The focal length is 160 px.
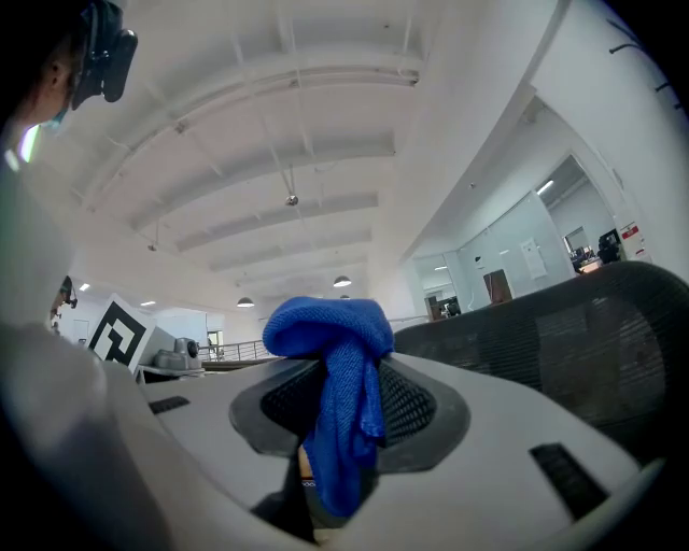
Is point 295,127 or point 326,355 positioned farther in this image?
point 295,127

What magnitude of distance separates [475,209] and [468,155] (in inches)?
90.57

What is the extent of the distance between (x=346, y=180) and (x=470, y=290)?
3905 millimetres

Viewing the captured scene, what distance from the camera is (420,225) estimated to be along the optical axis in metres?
2.157

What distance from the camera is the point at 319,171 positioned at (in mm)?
2576

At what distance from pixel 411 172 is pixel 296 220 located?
262.9 cm

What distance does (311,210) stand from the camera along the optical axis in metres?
3.494

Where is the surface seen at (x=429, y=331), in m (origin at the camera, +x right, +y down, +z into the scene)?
(0.099, 0.071, 0.182)

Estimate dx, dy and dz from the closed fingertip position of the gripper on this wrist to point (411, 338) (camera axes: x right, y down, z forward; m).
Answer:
(0.086, 0.027, 0.081)

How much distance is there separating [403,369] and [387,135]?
304.3 centimetres

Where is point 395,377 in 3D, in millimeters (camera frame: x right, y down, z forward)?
(26, 56, 78)

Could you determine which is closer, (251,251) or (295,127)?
(295,127)

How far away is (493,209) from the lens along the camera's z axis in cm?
239.2

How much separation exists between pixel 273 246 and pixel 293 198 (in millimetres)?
2673

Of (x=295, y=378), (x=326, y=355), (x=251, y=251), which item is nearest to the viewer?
(x=295, y=378)

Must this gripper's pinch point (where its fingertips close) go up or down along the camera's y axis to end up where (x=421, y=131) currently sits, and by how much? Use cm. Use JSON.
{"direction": "up", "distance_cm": 176.4}

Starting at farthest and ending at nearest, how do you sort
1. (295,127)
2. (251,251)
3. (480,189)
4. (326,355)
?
1. (251,251)
2. (480,189)
3. (295,127)
4. (326,355)

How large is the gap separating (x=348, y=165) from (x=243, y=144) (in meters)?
1.718

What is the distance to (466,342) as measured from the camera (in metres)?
0.145

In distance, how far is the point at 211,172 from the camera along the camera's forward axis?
1946 millimetres

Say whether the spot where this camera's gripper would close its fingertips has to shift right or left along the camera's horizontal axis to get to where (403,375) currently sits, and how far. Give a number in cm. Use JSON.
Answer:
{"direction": "right", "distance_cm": 3.5}

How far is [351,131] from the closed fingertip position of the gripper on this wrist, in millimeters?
2860

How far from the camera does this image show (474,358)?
0.130 metres

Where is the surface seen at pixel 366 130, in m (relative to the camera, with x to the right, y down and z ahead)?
(0.271, -2.157, 1.978)

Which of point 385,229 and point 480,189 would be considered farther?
point 385,229

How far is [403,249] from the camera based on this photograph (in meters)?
2.924

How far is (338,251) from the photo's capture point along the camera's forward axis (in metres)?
5.076
